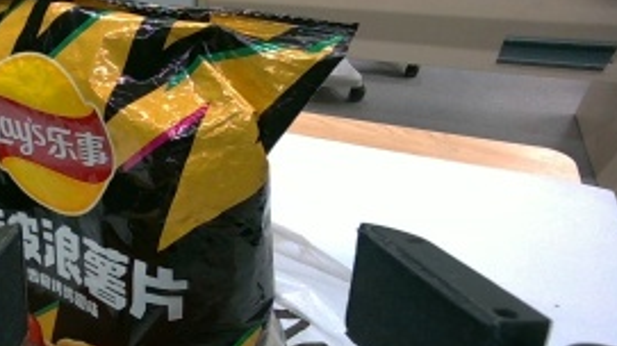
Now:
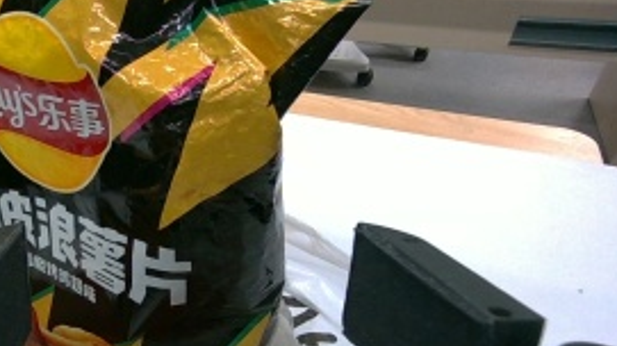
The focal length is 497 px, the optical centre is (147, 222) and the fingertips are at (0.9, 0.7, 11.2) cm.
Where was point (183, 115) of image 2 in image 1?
[180, 149]
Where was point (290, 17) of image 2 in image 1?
[275, 65]
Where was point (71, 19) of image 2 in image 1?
[79, 61]
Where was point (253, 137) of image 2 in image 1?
[244, 170]
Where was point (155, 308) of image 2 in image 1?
[154, 323]
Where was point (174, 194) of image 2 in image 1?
[171, 219]
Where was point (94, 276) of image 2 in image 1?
[96, 293]
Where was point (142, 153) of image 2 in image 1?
[142, 182]
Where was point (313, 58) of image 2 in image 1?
[296, 101]
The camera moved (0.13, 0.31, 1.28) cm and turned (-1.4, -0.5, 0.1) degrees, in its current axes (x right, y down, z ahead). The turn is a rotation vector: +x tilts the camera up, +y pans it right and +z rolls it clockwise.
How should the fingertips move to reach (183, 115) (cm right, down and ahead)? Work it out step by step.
Same point in image 1: (180, 149)
Lens distortion: small
Without the rotation = (180, 149) rotated by (1.4, 0.5, -0.1) degrees = (184, 136)
Disparity in y = 136 - 115 = 21 px
Pixels from centre = 136 - 222 = -86 px
Depth = (focal length × move down - pixels from centre × move ahead) / disparity = (497 × 0.31 - (-86) × 1.28) / 21 = (154.07 - (-110.08)) / 21 = 264.15 / 21 = 12.6 cm
Right of the camera = (x - centre x) × depth / focal length = (183 - 147) × 12.6 / 497 = 0.9 cm
Down from the camera = (y - centre y) × depth / focal length = (115 - 222) × 12.6 / 497 = -2.7 cm
From the fingertips = (right, down, depth) - fingertips = (0.9, -2.7, 12.6) - (0.9, 0.7, 11.2) = (0.0, -3.4, 1.4) cm
Is that point where the fingertips would close? no
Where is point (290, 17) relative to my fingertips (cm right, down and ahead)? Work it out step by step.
Same point in image 1: (275, 65)
Lens distortion: small
Without the rotation = (275, 65) rotated by (1.4, 0.5, -0.1) degrees = (280, 51)
Disparity in y = 51 - 17 = 34 px
Pixels from centre = 51 - 222 = -171 px
Depth = (focal length × move down - pixels from centre × move ahead) / disparity = (497 × 0.31 - (-171) × 1.28) / 34 = (154.07 - (-218.88)) / 34 = 372.95 / 34 = 11.0 cm
Right of the camera = (x - centre x) × depth / focal length = (290 - 147) × 11.0 / 497 = 3.2 cm
Down from the camera = (y - centre y) × depth / focal length = (17 - 222) × 11.0 / 497 = -4.5 cm
From the fingertips = (right, down, depth) - fingertips = (3.2, -4.5, 11.0) - (0.9, 0.7, 11.2) = (2.3, -5.2, -0.2) cm
Is that point where the fingertips would close? no
